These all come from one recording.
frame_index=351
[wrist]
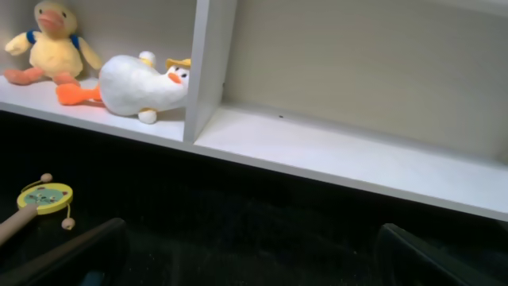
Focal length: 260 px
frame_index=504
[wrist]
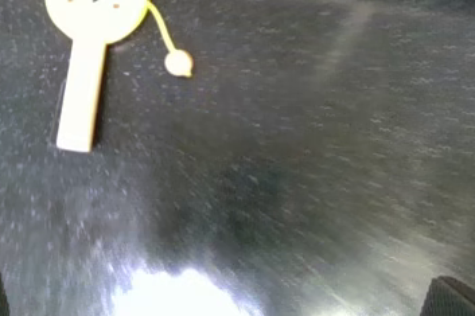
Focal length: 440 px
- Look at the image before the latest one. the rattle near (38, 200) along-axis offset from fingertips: 141mm
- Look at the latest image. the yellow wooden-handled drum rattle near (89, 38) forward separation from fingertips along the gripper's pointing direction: 120mm
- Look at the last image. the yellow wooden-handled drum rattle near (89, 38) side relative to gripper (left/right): left
